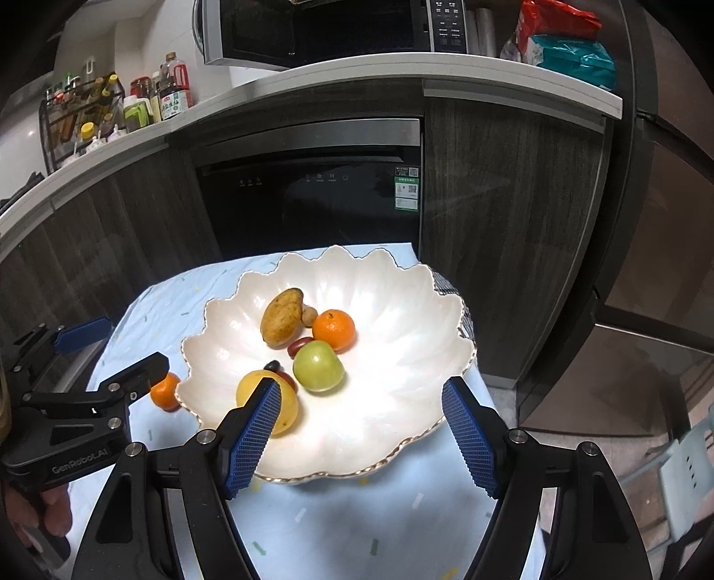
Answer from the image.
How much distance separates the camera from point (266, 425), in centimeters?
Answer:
The depth is 9.6 centimeters.
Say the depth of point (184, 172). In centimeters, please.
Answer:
58.3 centimeters from the camera.
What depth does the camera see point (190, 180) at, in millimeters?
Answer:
Looks like 597 millimeters.
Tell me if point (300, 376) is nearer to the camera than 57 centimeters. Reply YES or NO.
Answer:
YES
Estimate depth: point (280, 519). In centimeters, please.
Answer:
Its depth is about 17.1 centimeters.
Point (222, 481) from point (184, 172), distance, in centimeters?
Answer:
Approximately 81.2 centimeters.
